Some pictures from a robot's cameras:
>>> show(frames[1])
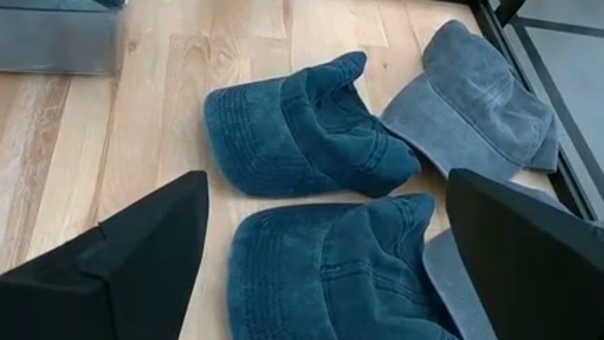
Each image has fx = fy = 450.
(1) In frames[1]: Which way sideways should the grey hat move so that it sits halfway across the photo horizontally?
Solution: left
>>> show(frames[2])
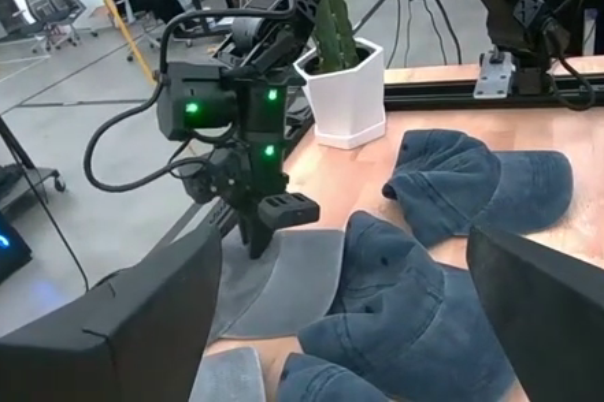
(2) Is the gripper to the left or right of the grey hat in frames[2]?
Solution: left
